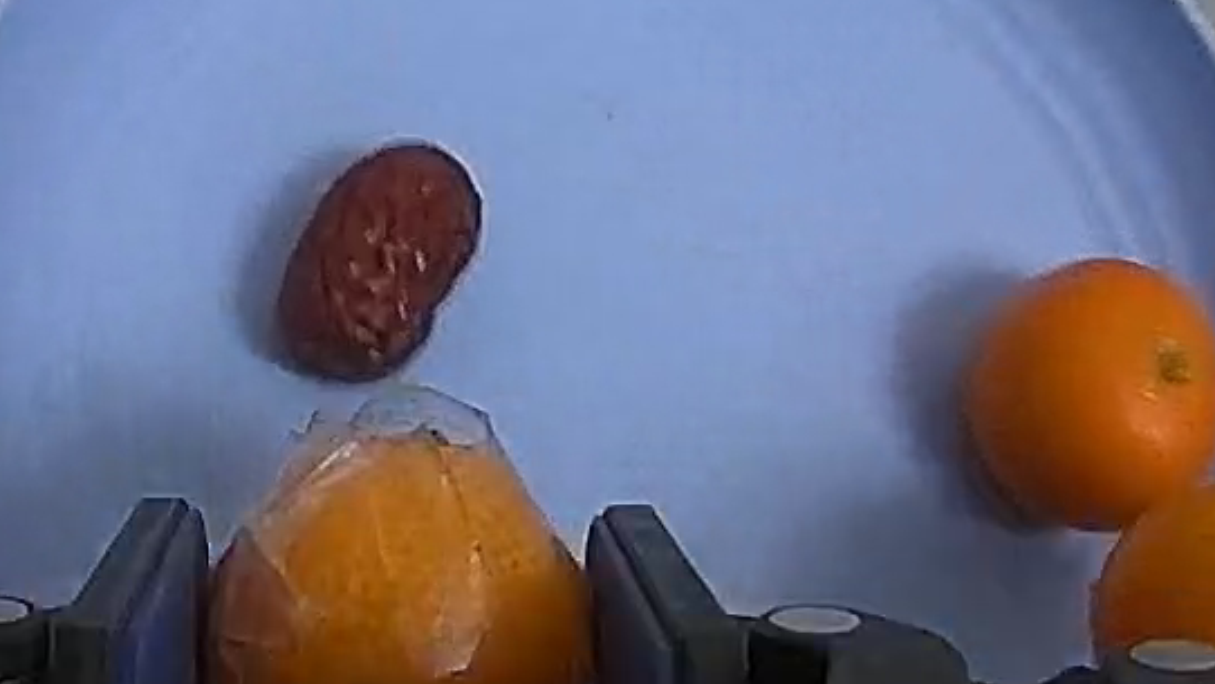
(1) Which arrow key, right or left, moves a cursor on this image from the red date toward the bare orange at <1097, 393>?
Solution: Right.
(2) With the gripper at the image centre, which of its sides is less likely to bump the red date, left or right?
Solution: Right.
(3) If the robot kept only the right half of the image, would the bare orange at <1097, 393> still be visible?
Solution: Yes.
